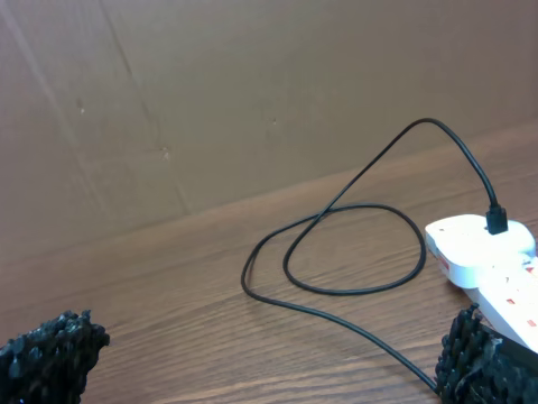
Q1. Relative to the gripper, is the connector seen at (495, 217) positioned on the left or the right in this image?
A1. Right.

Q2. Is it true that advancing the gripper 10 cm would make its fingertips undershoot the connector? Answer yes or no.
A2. Yes.

